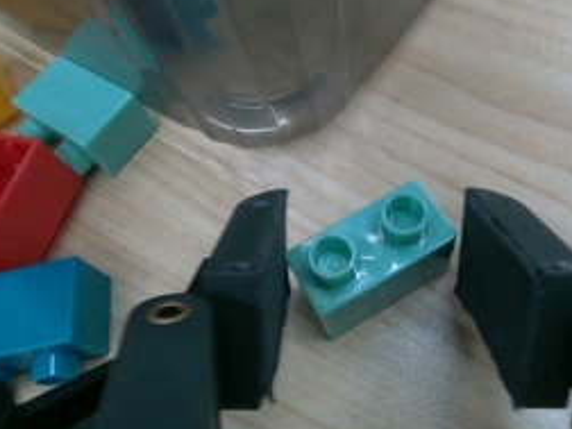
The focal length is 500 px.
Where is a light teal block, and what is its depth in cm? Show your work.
Pixel: (87, 114)
Edge pixels: (31, 82), (134, 153)
Size in pixels = sqrt((134 - 31)**2 + (153 - 82)**2) = 125 px
Actual size ~ 3.5 cm
Depth = focal length * actual size / size in pixels = 500 * 3.5 / 125 = 14.0 cm
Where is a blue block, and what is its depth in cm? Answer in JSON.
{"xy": [23, 318], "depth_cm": 10.3}
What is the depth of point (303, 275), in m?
0.089
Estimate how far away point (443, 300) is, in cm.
11.0
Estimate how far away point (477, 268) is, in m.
0.084
